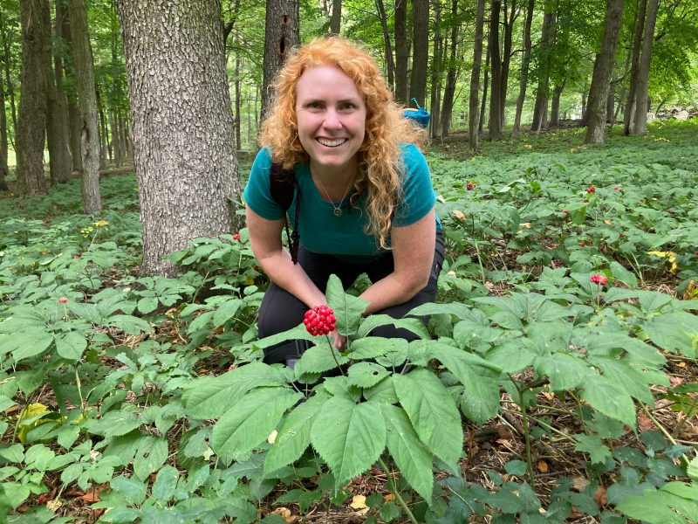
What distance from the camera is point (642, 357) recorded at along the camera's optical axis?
1181 mm

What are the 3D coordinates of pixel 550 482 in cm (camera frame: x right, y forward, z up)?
(81, 174, -89)

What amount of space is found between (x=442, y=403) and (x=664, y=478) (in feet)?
2.94

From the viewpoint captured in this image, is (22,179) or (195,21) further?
(22,179)

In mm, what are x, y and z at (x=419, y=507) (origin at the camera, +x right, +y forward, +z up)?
(245, 1509, -856)

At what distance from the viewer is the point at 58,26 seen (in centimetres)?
1280

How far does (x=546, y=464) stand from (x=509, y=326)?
92cm

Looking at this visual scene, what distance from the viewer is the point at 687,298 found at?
2787 millimetres

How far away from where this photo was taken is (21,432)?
2.07 metres

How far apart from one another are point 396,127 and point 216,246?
1752 mm

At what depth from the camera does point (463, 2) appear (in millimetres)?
15781

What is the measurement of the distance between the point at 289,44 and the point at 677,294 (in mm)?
5273

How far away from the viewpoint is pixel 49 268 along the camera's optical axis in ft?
11.4

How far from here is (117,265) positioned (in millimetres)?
4383

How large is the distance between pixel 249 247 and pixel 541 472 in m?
2.34

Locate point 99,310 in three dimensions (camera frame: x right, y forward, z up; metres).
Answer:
(-1.26, 2.19, -0.24)

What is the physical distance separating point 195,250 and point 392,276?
179 centimetres

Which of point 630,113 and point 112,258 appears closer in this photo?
point 112,258

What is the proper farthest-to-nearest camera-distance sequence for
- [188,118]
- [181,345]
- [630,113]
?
[630,113], [188,118], [181,345]

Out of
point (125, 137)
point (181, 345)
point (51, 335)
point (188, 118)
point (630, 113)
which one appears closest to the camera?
point (51, 335)

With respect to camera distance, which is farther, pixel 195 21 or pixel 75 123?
pixel 75 123

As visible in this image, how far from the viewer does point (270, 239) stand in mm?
2414

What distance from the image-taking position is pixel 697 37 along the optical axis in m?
14.6
